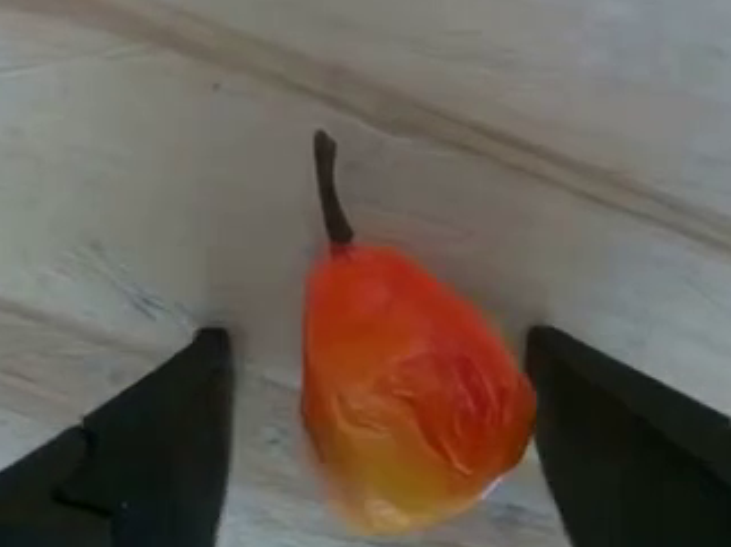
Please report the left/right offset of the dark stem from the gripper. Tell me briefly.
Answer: Something like 6 mm to the left.
